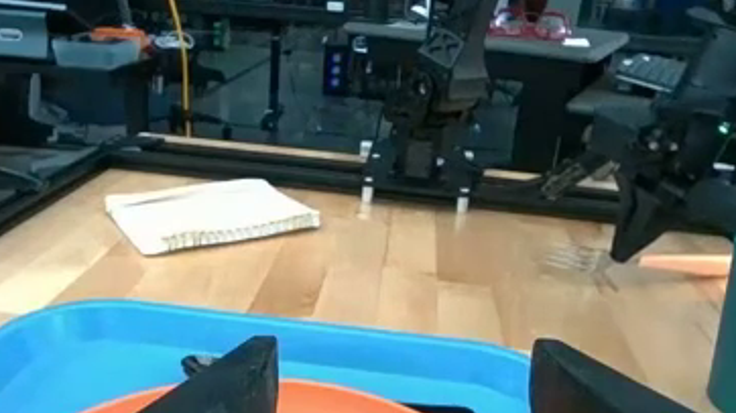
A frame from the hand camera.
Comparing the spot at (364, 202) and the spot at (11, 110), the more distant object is the spot at (11, 110).
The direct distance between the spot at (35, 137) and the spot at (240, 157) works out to 286.2 centimeters.
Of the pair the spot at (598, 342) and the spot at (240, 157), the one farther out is the spot at (240, 157).
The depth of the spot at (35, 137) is 324.6 centimeters.
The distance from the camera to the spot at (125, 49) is 193.6 centimeters.
